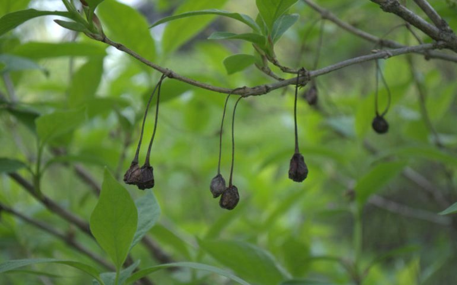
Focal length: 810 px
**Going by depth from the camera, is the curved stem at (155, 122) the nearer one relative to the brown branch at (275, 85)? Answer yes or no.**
no

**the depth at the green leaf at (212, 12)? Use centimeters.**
27.1 centimeters

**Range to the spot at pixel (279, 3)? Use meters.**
0.280 meters

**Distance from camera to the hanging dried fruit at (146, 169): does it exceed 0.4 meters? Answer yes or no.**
no

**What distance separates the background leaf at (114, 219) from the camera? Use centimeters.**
28.4 centimeters

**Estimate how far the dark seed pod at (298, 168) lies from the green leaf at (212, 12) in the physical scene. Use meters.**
0.067 meters

